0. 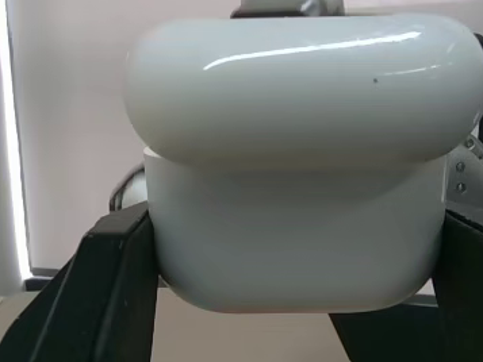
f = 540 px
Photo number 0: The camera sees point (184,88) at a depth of 7 centimetres.
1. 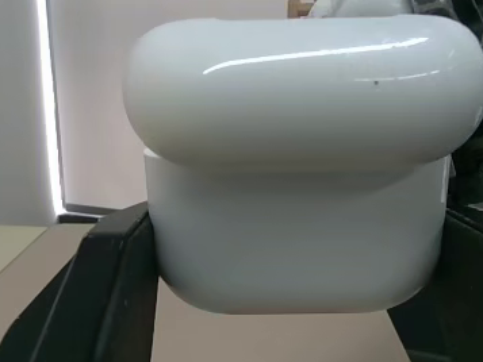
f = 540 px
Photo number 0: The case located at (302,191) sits 9 centimetres from the camera.
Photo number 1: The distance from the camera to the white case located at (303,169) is 8 centimetres.
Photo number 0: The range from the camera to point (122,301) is 7 centimetres.
